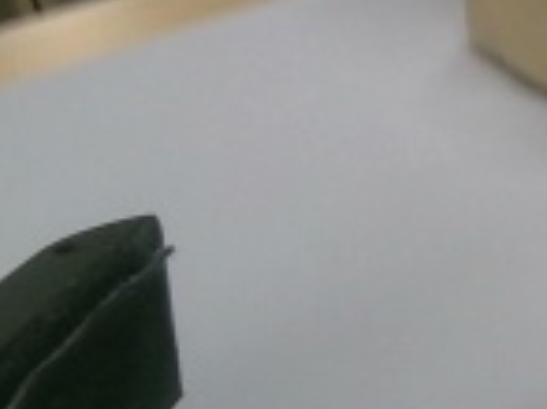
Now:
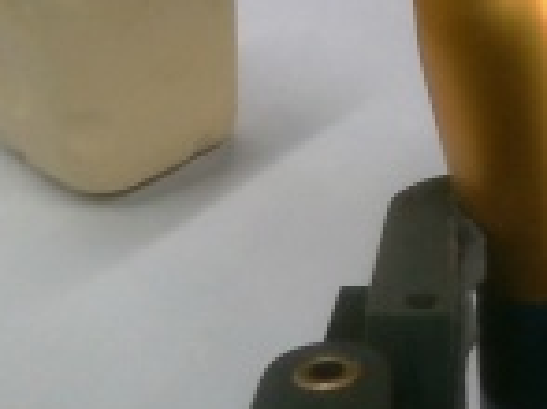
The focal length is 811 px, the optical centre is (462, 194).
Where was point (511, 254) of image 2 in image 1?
moved
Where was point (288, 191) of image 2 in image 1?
out of view
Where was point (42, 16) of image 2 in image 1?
out of view
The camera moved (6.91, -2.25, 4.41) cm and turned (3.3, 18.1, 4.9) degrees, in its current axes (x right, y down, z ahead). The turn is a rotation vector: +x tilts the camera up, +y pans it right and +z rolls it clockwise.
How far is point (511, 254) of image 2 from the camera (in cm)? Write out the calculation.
Same point in image 1: it moved, so can't triangulate
Estimated depth ≈ 8.3 cm
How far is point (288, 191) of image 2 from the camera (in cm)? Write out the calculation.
Same point in image 1: out of view, so can't triangulate
Estimated depth ≈ 33.6 cm
